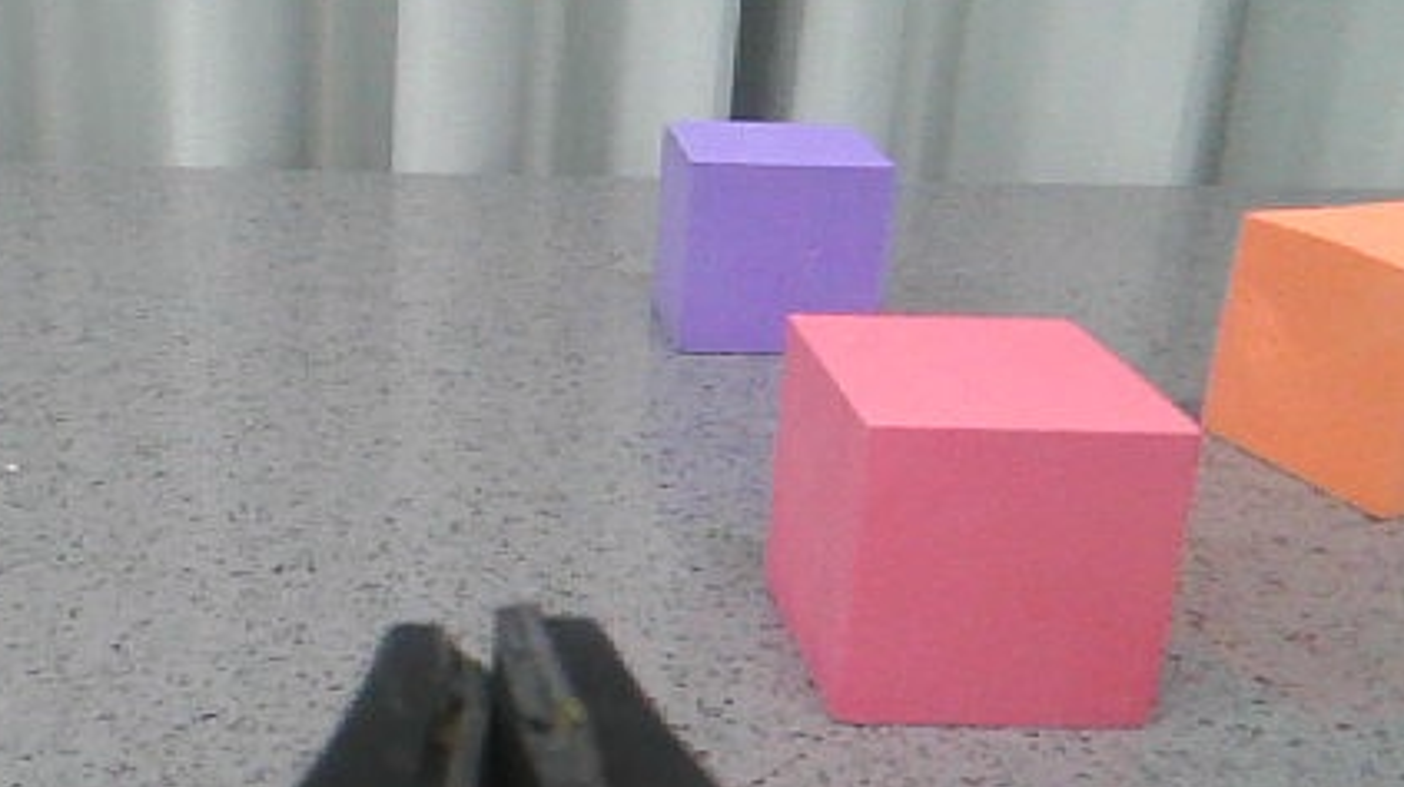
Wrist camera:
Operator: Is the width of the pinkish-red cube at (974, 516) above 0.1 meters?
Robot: no
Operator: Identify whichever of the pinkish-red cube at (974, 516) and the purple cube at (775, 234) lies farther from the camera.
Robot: the purple cube
